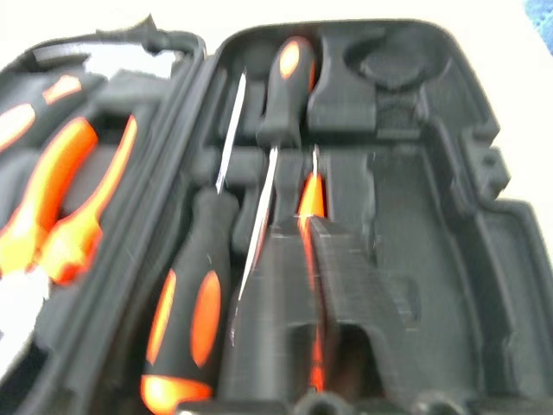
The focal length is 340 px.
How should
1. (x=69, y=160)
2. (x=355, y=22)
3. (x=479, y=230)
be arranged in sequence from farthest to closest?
(x=355, y=22), (x=69, y=160), (x=479, y=230)

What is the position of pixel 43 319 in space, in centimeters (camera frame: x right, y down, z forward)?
(-7.9, 3.7, 11.5)

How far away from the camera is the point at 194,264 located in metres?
0.126

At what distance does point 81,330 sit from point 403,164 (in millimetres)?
148

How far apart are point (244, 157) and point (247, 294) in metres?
0.094

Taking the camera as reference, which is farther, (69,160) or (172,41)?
(172,41)

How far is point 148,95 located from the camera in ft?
0.635

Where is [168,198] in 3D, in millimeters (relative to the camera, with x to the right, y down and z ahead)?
(-44, -5, 141)

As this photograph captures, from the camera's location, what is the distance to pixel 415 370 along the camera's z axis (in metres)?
0.063

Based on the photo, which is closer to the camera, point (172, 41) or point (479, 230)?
point (479, 230)

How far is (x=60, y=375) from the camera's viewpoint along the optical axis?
0.338 feet

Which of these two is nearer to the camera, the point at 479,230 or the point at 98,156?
the point at 479,230

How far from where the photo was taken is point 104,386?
0.103m

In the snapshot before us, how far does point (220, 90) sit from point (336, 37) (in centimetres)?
8.2

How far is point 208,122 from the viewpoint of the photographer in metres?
0.173

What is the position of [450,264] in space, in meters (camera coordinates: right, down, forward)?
(0.068, 0.022, 0.134)

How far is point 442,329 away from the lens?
0.399 ft

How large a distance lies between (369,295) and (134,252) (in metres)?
0.093

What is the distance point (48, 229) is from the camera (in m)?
0.148

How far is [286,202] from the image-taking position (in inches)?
5.63

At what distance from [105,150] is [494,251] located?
0.184 metres

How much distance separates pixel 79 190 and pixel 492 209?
0.585 ft

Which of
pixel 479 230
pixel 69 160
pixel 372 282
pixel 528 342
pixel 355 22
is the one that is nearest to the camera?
pixel 372 282
